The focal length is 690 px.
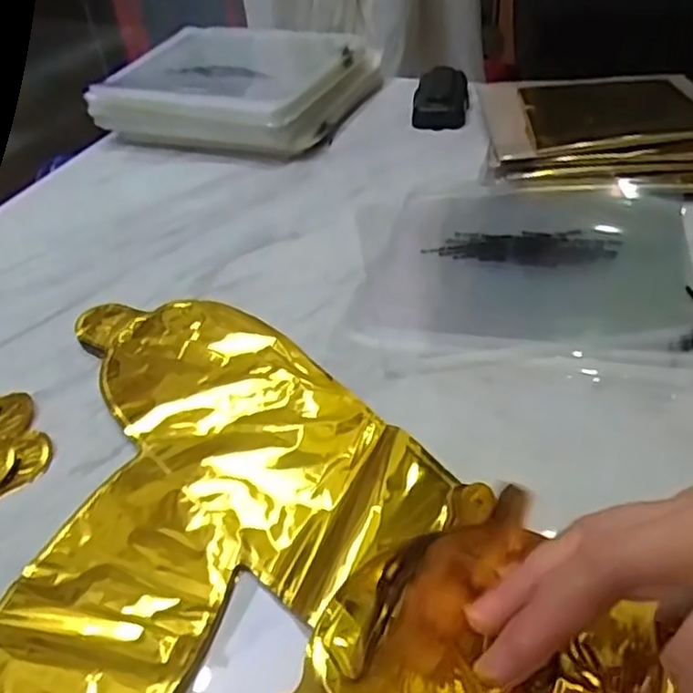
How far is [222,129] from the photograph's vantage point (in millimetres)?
624

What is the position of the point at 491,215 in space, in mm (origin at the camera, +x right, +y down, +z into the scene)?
(108, -98, 515)

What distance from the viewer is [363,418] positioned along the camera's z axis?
0.368 metres

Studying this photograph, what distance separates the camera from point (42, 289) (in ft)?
1.634

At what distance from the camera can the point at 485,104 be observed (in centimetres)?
67.2

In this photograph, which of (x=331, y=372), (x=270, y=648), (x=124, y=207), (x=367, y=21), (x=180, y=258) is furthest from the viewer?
(x=367, y=21)

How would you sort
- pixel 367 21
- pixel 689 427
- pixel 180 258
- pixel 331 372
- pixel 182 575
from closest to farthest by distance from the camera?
pixel 182 575
pixel 689 427
pixel 331 372
pixel 180 258
pixel 367 21

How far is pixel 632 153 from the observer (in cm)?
53.6

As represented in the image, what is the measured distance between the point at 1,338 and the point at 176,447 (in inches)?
7.12

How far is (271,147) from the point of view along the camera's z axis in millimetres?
623

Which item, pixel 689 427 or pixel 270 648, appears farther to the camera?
pixel 689 427

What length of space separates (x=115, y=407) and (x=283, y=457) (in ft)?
0.348

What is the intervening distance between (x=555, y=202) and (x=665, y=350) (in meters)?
0.169

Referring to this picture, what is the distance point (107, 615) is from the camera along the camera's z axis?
29.4cm

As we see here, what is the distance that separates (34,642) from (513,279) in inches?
13.57

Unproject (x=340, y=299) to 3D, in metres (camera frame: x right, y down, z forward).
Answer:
(-0.004, -0.031, 0.459)

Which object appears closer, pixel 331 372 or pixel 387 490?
pixel 387 490

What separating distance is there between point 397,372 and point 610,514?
17.9cm

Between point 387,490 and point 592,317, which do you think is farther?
point 592,317

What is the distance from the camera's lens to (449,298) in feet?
1.477

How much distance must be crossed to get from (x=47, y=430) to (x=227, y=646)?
0.179 meters

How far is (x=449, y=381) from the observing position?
0.390 metres

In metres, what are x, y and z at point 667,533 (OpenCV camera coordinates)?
(0.102, 0.059, 0.217)
